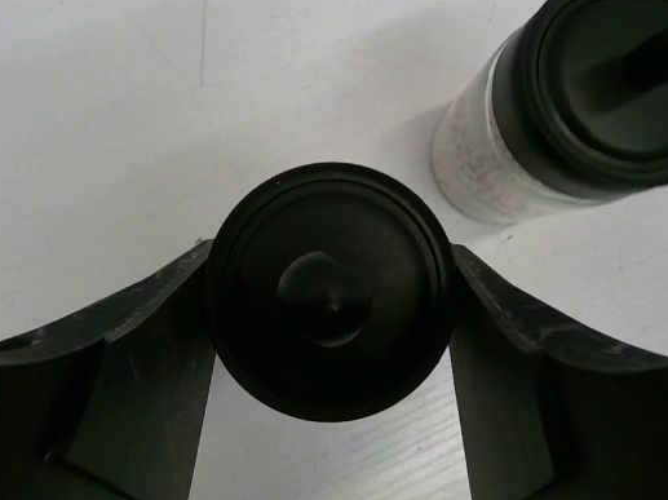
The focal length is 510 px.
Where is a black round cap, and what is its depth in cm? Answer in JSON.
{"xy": [330, 310], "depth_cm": 10.7}
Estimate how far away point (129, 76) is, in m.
0.235
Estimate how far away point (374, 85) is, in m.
0.242
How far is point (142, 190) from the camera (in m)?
0.228
